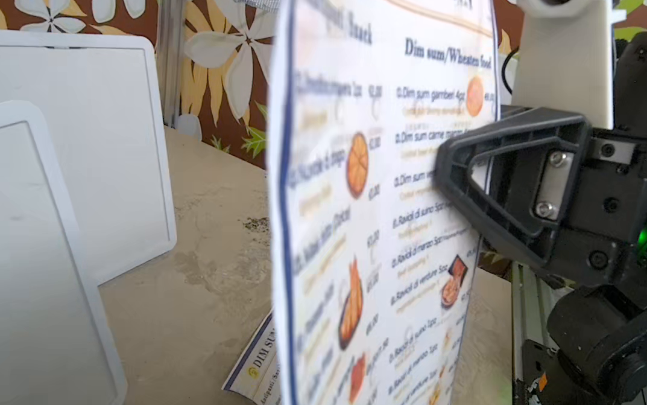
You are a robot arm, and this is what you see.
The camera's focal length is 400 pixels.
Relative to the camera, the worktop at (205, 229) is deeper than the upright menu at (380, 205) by 46.2 cm.
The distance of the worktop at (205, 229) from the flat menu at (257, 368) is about 22.8 cm.
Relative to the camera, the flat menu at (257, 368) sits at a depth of 38.8 cm.
